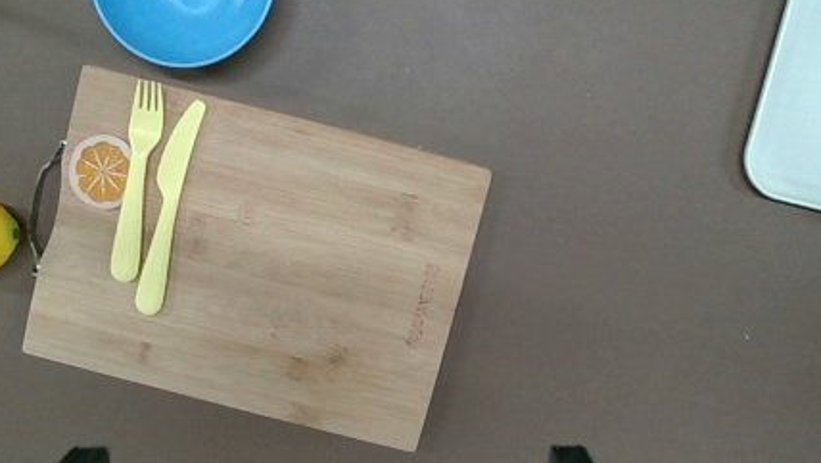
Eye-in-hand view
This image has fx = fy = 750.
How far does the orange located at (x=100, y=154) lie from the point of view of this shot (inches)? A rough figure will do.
23 in.
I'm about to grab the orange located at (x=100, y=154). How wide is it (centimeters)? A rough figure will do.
5 cm.
